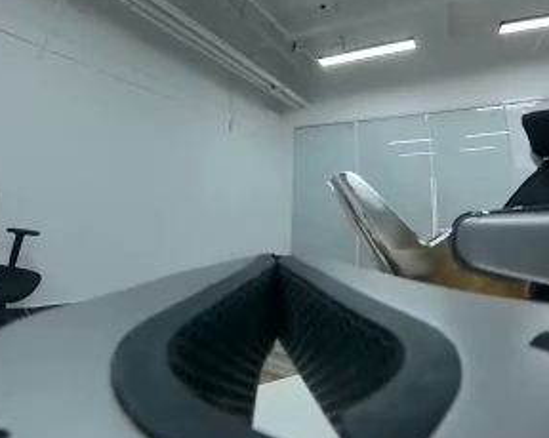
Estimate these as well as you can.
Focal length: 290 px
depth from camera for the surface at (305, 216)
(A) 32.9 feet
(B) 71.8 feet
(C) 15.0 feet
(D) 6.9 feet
(C) 15.0 feet
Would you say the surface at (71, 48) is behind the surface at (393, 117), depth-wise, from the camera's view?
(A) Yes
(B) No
(B) No
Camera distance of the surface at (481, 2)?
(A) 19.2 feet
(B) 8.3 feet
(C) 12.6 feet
(B) 8.3 feet
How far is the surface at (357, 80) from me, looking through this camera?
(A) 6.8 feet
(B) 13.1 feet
(B) 13.1 feet
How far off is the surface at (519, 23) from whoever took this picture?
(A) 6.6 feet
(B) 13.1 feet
(A) 6.6 feet
